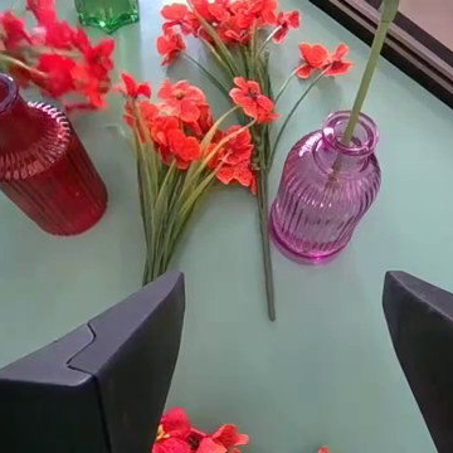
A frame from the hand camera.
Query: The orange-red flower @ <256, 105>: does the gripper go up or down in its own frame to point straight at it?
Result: For pointing at the orange-red flower @ <256, 105>, the required vertical shift in the gripper's own frame is up.
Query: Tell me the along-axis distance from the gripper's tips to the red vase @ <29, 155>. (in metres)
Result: Only counting the approach direction, the red vase @ <29, 155> is forward of the fingertip plane by 0.142 metres.
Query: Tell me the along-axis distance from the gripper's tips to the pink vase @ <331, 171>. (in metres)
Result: Only counting the approach direction, the pink vase @ <331, 171> is forward of the fingertip plane by 0.136 metres.
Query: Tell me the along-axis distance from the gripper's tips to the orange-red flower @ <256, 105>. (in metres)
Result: Only counting the approach direction, the orange-red flower @ <256, 105> is forward of the fingertip plane by 0.242 metres.
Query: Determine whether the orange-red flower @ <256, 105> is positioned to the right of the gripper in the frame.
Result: No
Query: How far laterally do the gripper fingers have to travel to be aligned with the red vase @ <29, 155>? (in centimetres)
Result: Measured sideways from the fingers, the position of the red vase @ <29, 155> is 14.4 centimetres left.
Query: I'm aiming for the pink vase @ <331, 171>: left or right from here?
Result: From the hand's current position, the pink vase @ <331, 171> is to the right.
